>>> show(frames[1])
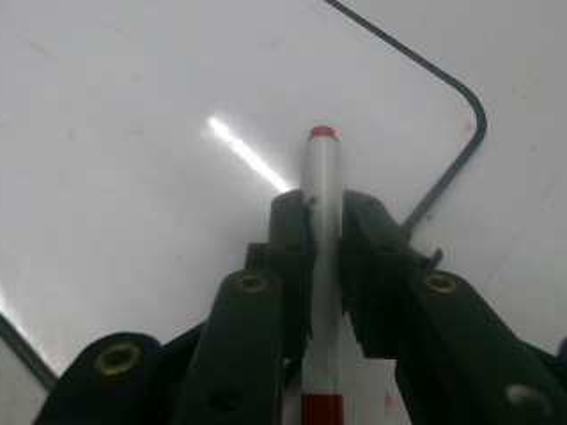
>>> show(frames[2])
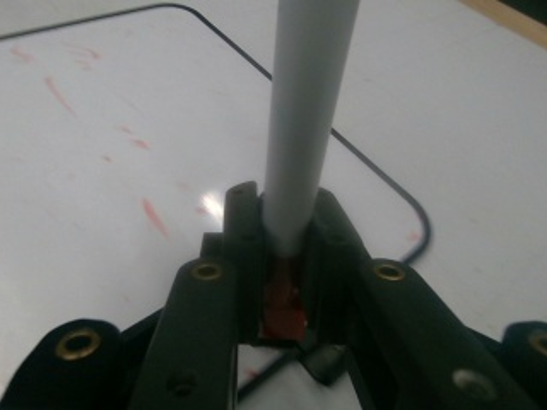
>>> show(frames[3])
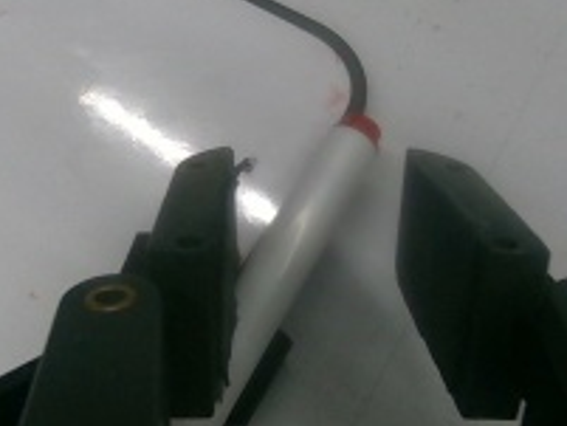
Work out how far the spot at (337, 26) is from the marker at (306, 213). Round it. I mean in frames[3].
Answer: A straight line from the spot at (337, 26) to the marker at (306, 213) would be 0.05 m long.
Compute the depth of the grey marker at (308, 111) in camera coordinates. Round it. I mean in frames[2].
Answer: Along the camera's viewing axis, the grey marker at (308, 111) is 0.07 m out.
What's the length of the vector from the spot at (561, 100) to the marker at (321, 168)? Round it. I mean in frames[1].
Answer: Between the spot at (561, 100) and the marker at (321, 168), the distance is 0.12 m.
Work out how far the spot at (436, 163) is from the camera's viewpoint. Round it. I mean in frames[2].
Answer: The camera is separated from the spot at (436, 163) by 0.18 m.
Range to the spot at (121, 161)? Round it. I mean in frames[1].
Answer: The estimated depth of the spot at (121, 161) from the camera is 0.12 m.
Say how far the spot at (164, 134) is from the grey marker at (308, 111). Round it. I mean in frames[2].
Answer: Going straight from the spot at (164, 134) to the grey marker at (308, 111) covers 0.11 m.
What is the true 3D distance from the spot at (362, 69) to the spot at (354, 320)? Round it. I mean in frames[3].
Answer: The direct distance between the spot at (362, 69) and the spot at (354, 320) works out to 0.06 m.
